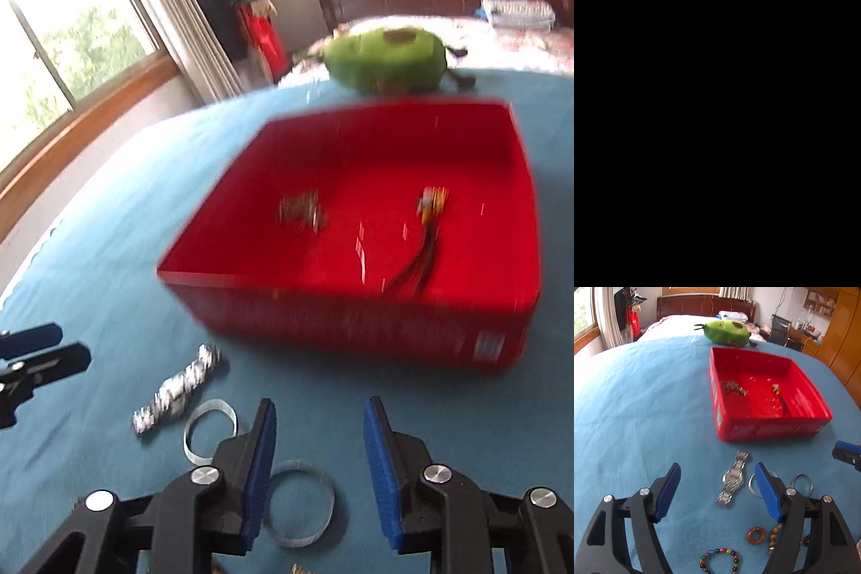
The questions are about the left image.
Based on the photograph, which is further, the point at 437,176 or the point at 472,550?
the point at 437,176

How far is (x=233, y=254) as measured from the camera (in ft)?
1.082

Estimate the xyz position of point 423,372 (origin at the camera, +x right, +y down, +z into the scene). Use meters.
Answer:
(0.083, 0.051, 0.201)

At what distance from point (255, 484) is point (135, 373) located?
254mm

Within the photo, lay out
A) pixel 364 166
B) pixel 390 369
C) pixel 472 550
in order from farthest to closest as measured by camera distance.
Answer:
pixel 364 166 > pixel 390 369 > pixel 472 550

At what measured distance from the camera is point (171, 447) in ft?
0.763

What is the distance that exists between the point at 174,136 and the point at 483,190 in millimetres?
655

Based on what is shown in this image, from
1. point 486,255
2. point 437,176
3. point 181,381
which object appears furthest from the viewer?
point 437,176

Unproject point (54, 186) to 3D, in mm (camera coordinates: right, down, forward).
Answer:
(-1021, -454, 1281)

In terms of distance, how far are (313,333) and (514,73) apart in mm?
545

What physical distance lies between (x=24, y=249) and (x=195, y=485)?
5.153 ft

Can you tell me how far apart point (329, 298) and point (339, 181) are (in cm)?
21.5

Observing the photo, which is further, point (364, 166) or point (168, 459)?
point (364, 166)

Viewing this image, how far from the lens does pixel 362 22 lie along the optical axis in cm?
191.1

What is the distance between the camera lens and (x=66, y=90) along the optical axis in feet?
4.263

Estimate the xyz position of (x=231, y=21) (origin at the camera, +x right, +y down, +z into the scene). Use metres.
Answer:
(-0.399, -1.744, 1.839)

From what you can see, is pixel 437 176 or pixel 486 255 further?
pixel 437 176

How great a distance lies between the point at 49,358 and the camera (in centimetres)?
17.2

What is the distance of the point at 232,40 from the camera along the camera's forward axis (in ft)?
6.258

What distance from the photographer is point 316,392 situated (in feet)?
0.723

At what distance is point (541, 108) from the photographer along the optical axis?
1.073 ft

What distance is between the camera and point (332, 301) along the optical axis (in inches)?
6.96

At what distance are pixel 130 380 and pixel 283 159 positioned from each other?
0.911 ft
